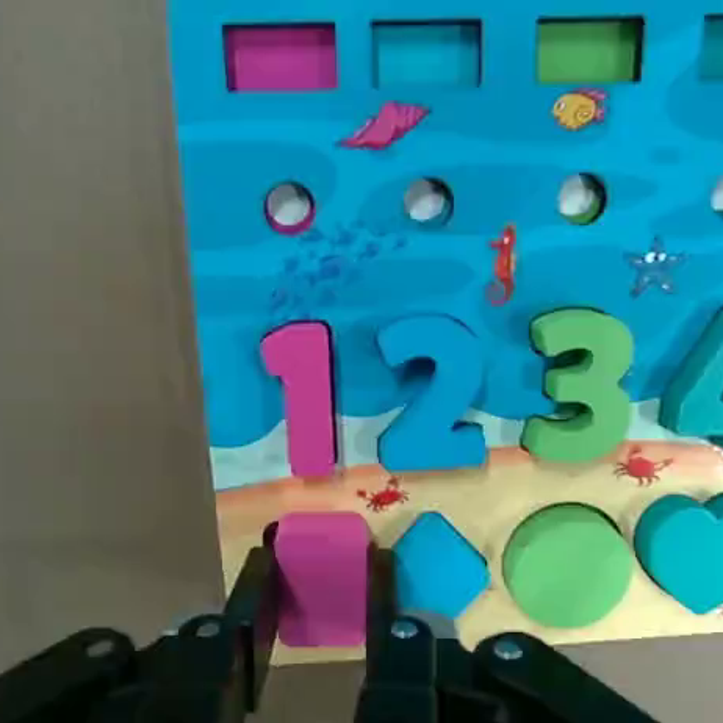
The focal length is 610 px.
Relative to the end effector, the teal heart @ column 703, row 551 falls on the right.
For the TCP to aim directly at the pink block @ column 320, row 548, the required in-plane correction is 1 mm left and 11 mm up.
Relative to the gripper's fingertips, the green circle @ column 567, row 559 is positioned 66 mm right, 1 mm up and 12 mm forward.
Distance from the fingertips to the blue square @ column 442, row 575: 33 mm.
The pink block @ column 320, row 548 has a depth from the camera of 148 mm.
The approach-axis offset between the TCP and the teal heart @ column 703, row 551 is 13 mm.
